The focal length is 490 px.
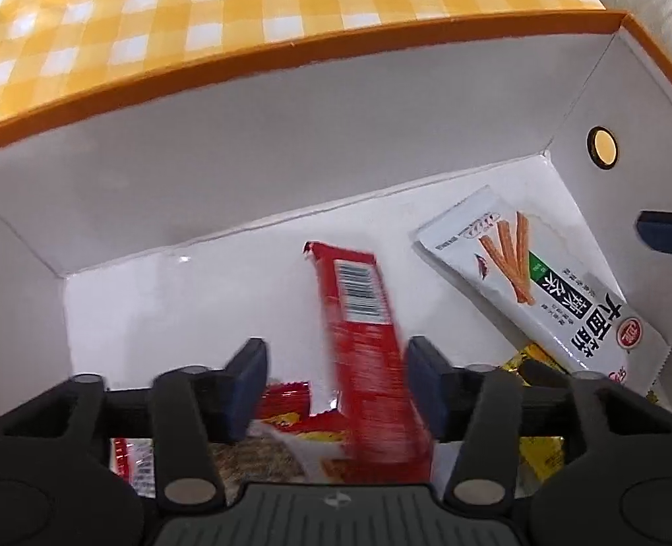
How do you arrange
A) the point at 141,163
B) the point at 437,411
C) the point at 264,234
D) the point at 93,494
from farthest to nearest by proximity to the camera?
the point at 264,234
the point at 141,163
the point at 437,411
the point at 93,494

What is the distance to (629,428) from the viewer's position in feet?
0.26

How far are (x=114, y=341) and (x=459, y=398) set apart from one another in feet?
0.58

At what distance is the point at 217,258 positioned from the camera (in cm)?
23.9

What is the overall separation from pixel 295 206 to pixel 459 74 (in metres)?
0.10

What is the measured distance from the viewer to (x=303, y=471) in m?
0.15

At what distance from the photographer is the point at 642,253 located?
21.9cm

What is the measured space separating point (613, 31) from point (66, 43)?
35.6 cm

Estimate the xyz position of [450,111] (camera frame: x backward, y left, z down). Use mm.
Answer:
(-212, -52, -73)

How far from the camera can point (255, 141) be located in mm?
191

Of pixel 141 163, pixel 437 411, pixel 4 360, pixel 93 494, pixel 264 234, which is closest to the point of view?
pixel 93 494

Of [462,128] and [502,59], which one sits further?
[462,128]

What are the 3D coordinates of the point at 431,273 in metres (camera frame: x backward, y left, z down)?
(-0.244, -0.048, 0.001)

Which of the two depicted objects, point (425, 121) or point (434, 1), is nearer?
point (425, 121)

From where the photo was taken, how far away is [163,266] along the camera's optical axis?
235 millimetres

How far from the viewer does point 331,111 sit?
0.621 feet

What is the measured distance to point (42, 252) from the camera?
0.668 feet

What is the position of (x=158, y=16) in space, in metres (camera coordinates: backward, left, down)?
(-0.310, 0.131, -0.185)

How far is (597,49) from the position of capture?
0.19 meters

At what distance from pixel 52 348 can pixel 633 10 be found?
2.143 feet

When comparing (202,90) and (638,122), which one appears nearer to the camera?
(202,90)

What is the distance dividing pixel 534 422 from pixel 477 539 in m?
0.04

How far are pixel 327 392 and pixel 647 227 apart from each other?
0.491 ft
